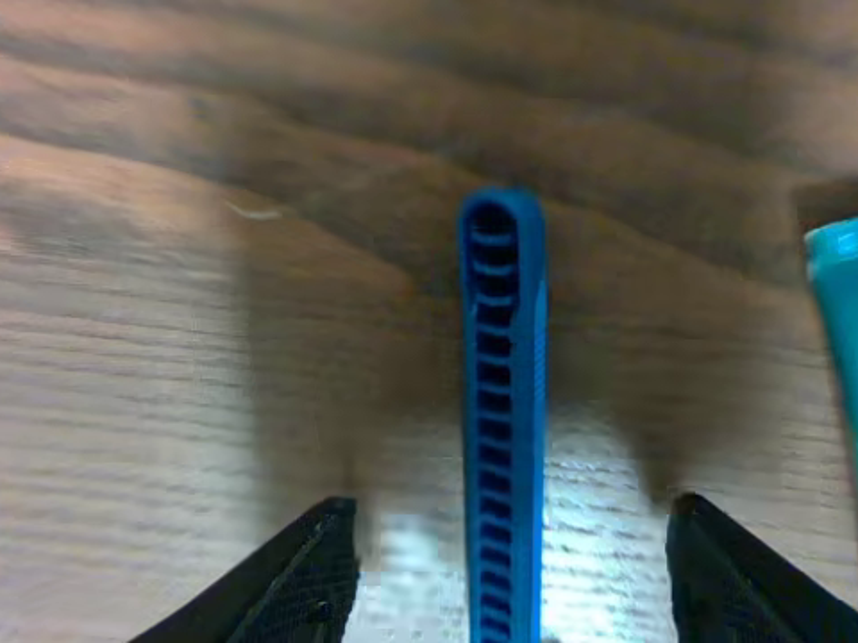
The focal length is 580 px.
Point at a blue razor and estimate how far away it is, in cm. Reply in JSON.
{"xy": [503, 393], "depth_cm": 9.3}
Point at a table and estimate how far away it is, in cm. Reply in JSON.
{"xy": [102, 358], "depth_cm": 9.3}
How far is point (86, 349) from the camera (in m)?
0.093
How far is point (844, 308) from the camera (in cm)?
8.9
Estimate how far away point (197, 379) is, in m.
0.095
